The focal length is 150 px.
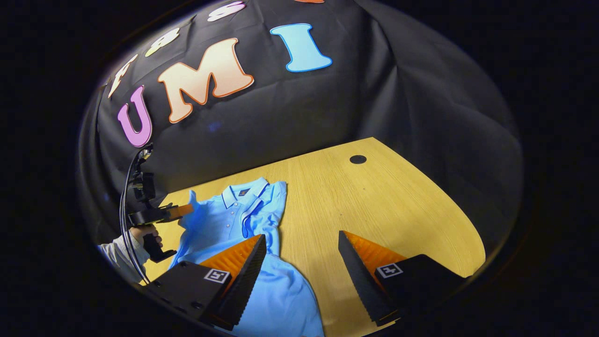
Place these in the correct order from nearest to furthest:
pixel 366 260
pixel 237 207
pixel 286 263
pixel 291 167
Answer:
pixel 366 260
pixel 286 263
pixel 237 207
pixel 291 167

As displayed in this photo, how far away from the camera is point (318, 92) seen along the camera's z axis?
17.90 inches

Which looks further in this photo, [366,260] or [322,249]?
[322,249]

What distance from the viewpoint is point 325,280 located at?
0.583 feet

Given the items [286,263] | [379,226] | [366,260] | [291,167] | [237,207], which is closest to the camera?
[366,260]

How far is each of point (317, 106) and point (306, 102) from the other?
0.141 ft

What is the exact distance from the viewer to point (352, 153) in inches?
19.51

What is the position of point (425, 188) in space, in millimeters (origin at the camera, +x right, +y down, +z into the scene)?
(308, 46, 268)

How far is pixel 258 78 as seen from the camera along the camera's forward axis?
0.39 meters

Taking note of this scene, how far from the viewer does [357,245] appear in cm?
10.8

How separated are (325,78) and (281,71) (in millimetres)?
155

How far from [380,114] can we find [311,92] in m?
0.33

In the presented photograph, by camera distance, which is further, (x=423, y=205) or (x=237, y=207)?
(x=237, y=207)

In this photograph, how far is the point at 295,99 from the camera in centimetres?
45.8

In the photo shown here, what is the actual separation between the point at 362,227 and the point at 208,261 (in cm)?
26.0

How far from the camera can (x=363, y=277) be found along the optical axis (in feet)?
0.22

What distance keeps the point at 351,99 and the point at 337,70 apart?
0.14m

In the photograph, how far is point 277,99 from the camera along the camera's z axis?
0.45 meters

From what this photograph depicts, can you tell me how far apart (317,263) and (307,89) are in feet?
1.81

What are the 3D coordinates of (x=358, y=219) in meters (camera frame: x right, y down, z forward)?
(0.117, 0.108, 0.269)

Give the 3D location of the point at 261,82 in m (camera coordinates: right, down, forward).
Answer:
(-0.128, -0.342, 0.402)

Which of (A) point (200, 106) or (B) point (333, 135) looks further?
(B) point (333, 135)

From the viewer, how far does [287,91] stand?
1.426ft
